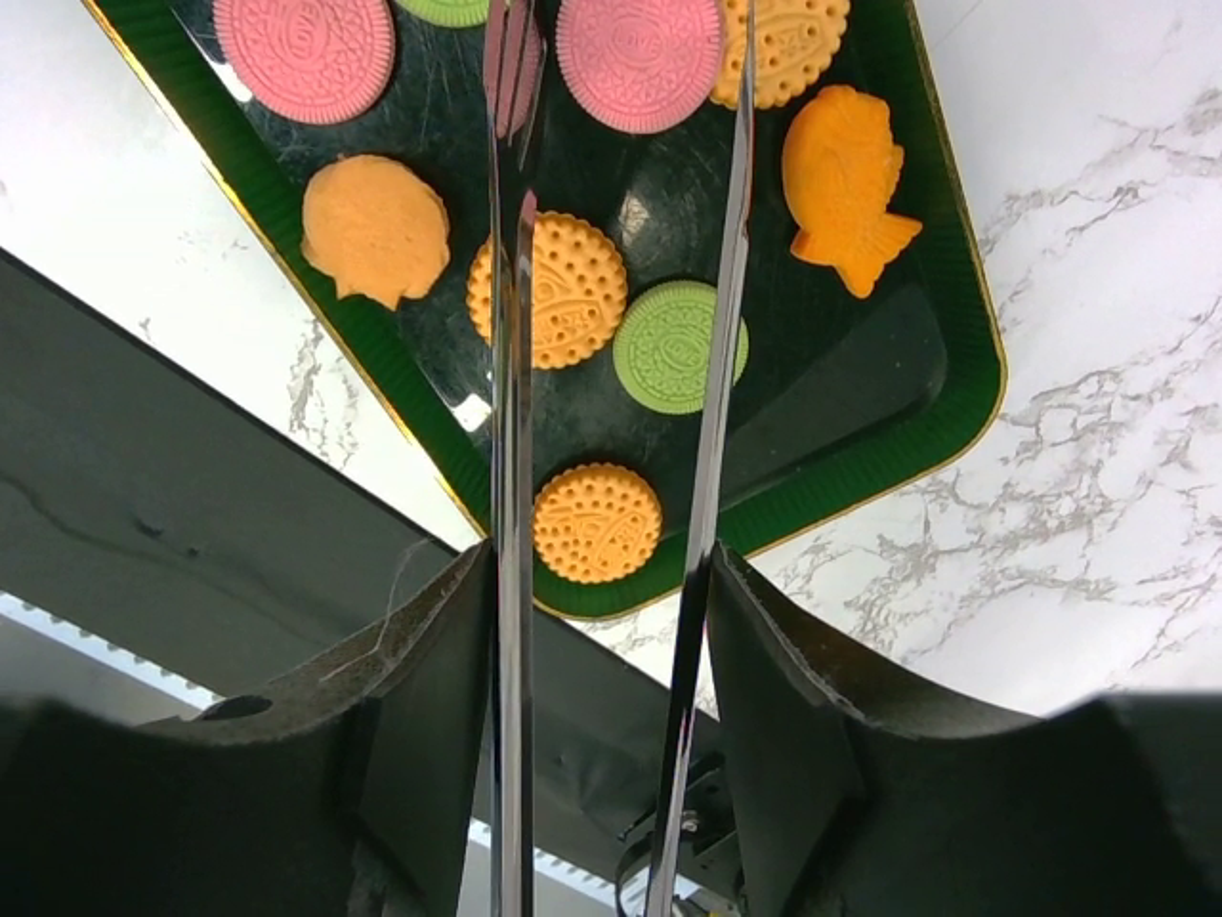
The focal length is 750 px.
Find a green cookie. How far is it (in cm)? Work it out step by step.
Location: (663, 339)
Edges: (654, 410), (670, 283)
Size in pixels = sqrt((670 - 654)^2 + (410 - 283)^2) = 128 px
Actual size ≈ 4.2 cm
Depth = focal length * actual size / size in pixels = 750 * 4.2 / 128 = 24.6 cm
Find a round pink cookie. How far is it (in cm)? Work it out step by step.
Location: (316, 58)
Edges: (230, 62), (392, 62)
Size in pixels = 392 - 230 = 162 px
Actual size ≈ 4.2 cm
Depth = focal length * actual size / size in pixels = 750 * 4.2 / 162 = 19.4 cm
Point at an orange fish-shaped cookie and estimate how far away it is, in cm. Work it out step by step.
Location: (842, 161)
Edges: (838, 87), (863, 296)
Size in pixels = sqrt((863 - 838)^2 + (296 - 87)^2) = 210 px
Actual size ≈ 6.3 cm
Depth = focal length * actual size / size in pixels = 750 * 6.3 / 210 = 22.5 cm
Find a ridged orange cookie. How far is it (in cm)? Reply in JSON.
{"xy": [596, 511], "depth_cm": 26.5}
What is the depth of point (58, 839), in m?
0.035
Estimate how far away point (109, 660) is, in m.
0.290
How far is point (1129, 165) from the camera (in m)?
0.240
